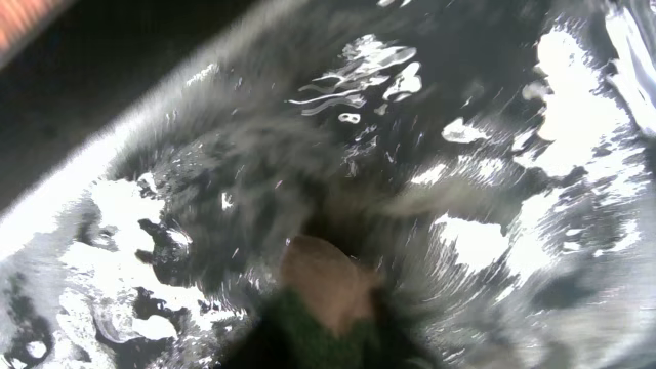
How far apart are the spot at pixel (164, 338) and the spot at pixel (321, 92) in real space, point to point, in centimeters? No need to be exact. 9 cm
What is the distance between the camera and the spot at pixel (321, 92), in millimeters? 86 mm
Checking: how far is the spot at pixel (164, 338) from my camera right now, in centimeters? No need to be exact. 10 cm
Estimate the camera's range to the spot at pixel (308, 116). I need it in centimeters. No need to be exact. 9 cm
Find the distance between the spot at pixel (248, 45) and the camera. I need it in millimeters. 84 mm
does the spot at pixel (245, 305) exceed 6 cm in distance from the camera yes
